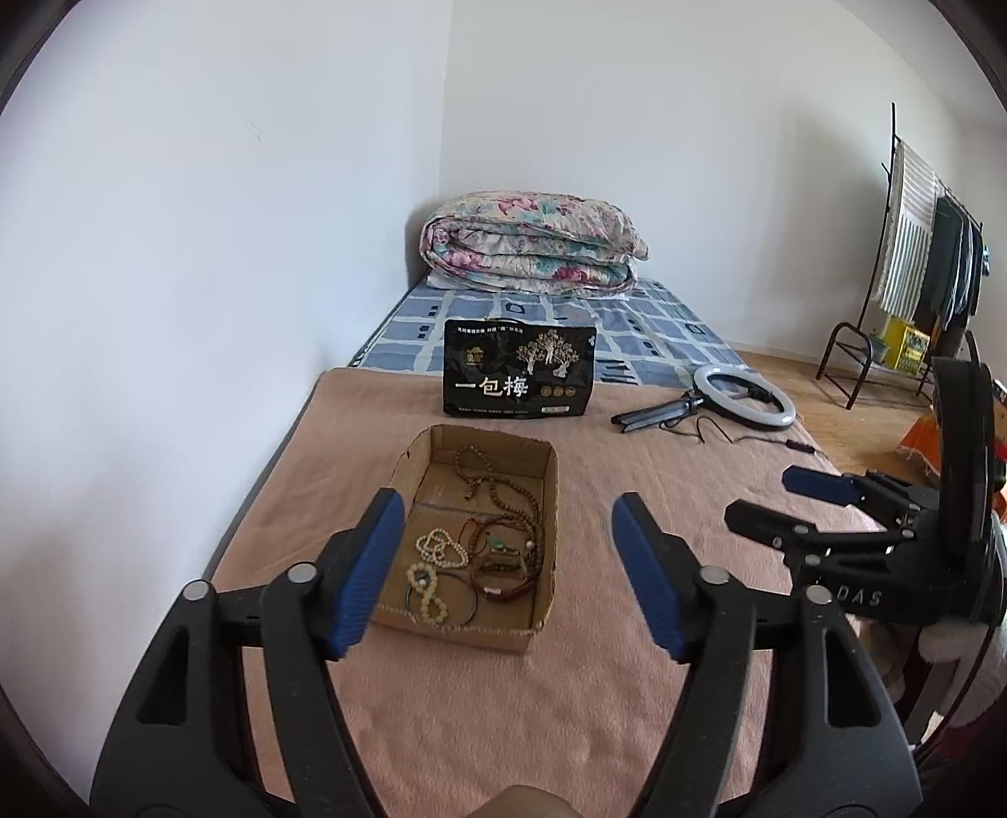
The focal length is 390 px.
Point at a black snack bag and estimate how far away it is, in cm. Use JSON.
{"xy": [520, 378], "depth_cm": 59.2}
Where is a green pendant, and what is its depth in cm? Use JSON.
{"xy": [496, 543], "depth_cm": 40.4}
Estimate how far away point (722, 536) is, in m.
0.423
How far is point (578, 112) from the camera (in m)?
1.285
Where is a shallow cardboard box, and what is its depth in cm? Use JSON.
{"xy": [549, 498], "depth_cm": 42.8}
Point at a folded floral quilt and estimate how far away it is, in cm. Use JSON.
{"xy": [535, 246], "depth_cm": 116.5}
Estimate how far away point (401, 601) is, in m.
0.331
